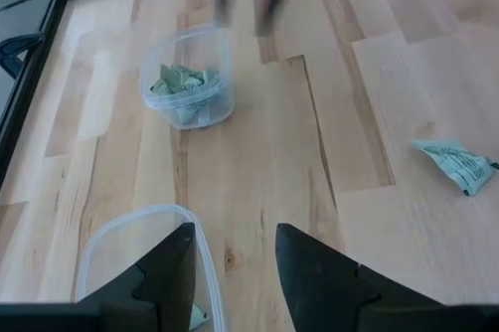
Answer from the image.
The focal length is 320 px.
Input: Is the pointing axis of your fingers within 5 centimetres of the small bin near (197, 49)? (Y/N)
Output: N.
Input: Sideways, where's the green packet near (468, 168) compared to the fingertips?
Output: Right by 16.1 centimetres.
Input: Is the small bin near (197, 49) still farther away than 10 centimetres along the line the tool tip is pointing? (Y/N)
Output: Y.
Input: How much farther forward along the approach axis is the green packet near (468, 168) than the fingertips?
Output: Approx. 10.4 centimetres.
